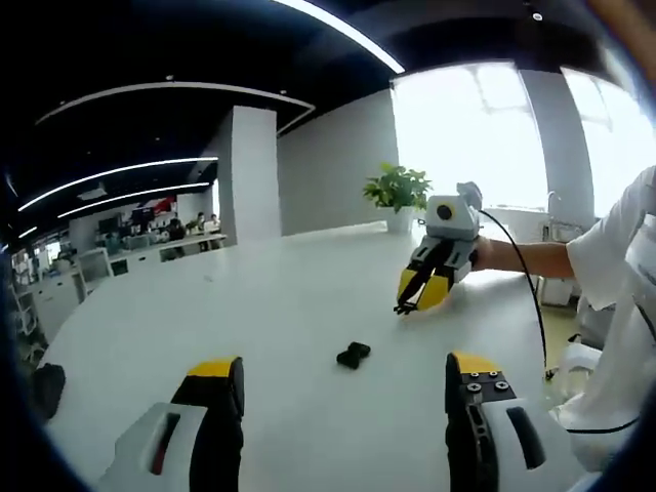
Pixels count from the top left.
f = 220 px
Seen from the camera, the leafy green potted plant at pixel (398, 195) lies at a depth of 1.0 meters.
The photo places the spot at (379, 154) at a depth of 2.6 meters.
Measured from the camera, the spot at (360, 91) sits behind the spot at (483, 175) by 0.6 meters.
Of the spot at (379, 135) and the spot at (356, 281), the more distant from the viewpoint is the spot at (379, 135).
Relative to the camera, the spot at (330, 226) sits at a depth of 3.5 meters.
